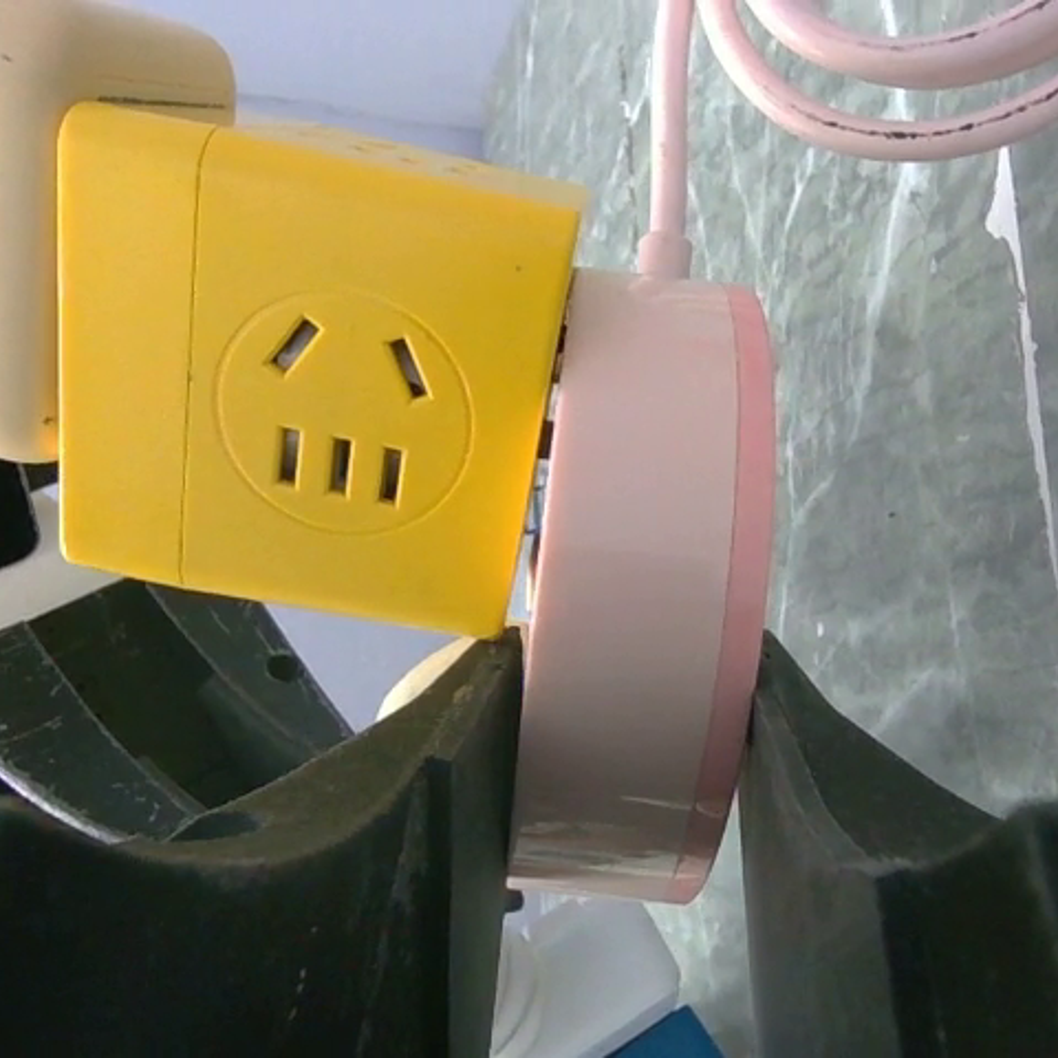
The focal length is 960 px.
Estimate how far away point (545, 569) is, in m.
0.115
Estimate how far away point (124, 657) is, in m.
0.213
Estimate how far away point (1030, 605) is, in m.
0.215
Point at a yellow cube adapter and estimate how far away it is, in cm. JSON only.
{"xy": [316, 274], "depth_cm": 11.0}
